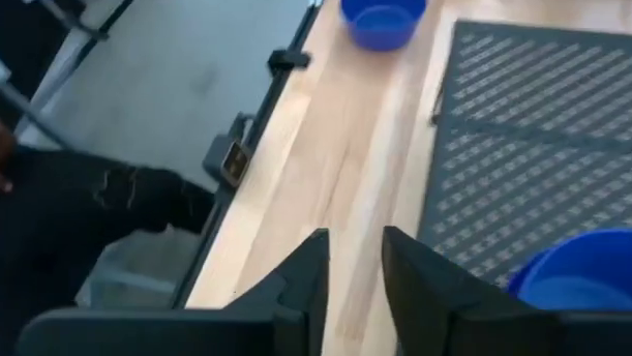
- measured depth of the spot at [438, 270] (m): 0.071
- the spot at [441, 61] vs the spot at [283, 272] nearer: spot at [283, 272]
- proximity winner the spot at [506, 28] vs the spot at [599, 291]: spot at [599, 291]
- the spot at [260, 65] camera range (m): 1.603
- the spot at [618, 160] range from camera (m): 0.215
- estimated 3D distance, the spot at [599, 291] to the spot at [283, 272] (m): 0.195
